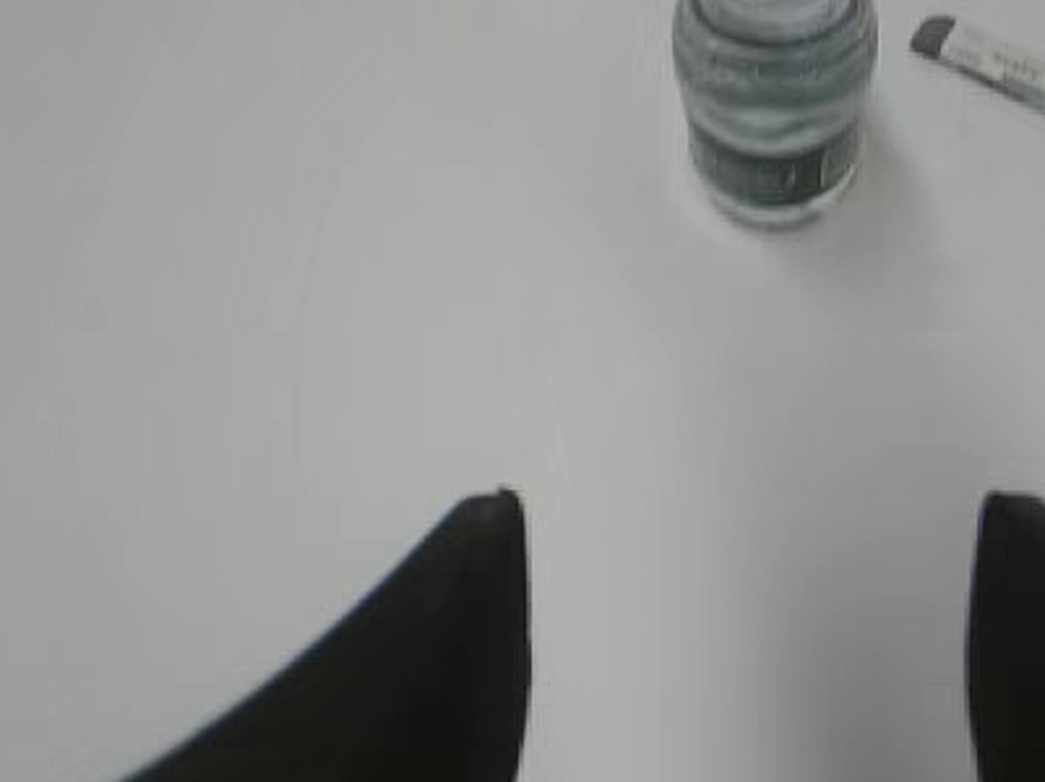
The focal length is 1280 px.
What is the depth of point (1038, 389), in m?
0.429
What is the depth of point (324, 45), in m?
0.479
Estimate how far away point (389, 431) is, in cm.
43.5
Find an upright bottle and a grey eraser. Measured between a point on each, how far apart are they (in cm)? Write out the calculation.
Upright bottle: at (775, 56), depth ≈ 32.4 cm
Grey eraser: at (1002, 66), depth ≈ 45.5 cm
Offset across the image ≈ 8.8 cm
Depth offset = 45.5 − 32.4 = 13.1 cm
Straight-line distance = √(offset across the image² + depth offset²) = √(8.8² + 13.1²) = 15.8 cm
